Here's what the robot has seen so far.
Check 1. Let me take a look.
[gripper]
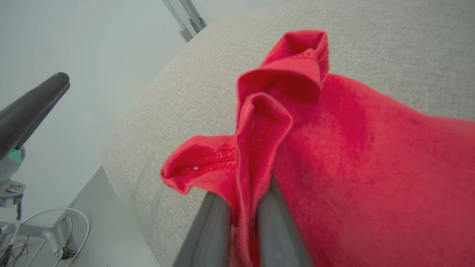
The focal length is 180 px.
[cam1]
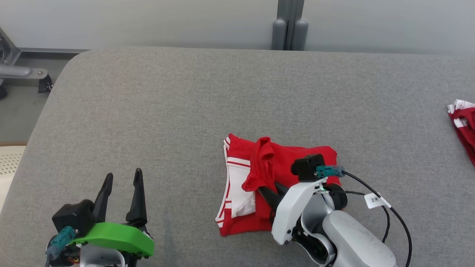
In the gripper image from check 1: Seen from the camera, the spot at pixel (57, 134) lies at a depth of 0.746 meters.
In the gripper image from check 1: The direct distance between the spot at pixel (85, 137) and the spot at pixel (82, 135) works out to 0.015 meters.
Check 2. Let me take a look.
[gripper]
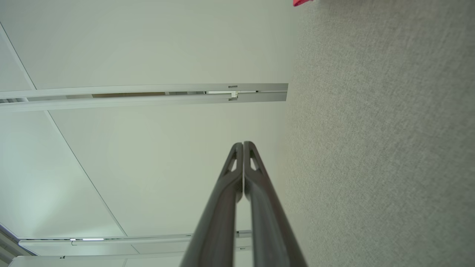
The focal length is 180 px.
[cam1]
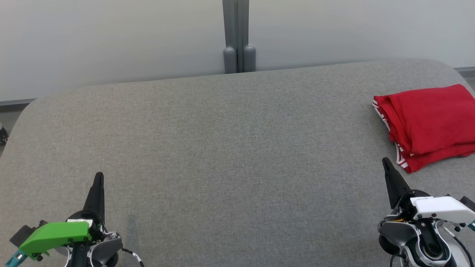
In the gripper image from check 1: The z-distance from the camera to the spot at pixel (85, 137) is 0.829 meters.
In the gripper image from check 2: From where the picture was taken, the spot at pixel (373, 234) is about 0.162 meters away.
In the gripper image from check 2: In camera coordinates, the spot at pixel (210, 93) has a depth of 0.740 meters.
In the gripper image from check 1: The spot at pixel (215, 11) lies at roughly 0.911 meters from the camera.
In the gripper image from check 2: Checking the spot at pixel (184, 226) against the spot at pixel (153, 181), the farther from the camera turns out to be the spot at pixel (184, 226).
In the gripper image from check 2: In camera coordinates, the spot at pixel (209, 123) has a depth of 0.809 meters.
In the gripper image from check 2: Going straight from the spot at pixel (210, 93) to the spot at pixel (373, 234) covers 0.671 meters.
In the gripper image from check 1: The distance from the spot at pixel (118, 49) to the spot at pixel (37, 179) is 0.646 meters.
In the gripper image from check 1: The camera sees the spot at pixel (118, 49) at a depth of 0.826 meters.
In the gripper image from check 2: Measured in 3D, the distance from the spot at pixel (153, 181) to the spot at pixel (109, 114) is 0.410 meters.
